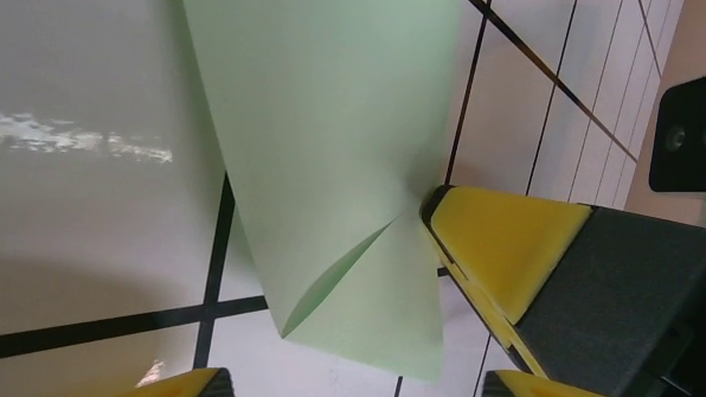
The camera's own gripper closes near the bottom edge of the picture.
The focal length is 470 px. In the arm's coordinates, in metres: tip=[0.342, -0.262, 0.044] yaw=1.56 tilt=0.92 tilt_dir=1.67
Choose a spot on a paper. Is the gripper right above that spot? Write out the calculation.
Paper: pixel (322, 32)
Going straight down, the gripper lands at: (244, 330)
Offset right in the image ~ 0.028 m
Offset up in the image ~ 0.066 m
Image right, in the arm's axes = (cos(yaw), sin(yaw)) = (cos(1.56), sin(1.56)) = (0.011, 1.000)
Image up, in the arm's axes = (-sin(yaw), cos(yaw)) = (-1.000, 0.011)
Move = offset right * image right + offset up * image up = 0.028 * (0.011, 1.000) + 0.066 * (-1.000, 0.011) = (-0.066, 0.029) m
Goal = tip + move = (0.342, -0.262) + (-0.066, 0.029) = (0.276, -0.233) m
Length of the move = sqrt((-0.066)**2 + 0.029**2) = 0.072 m
Lined up (within 0.02 m)? 0.072 >= 0.02, so no
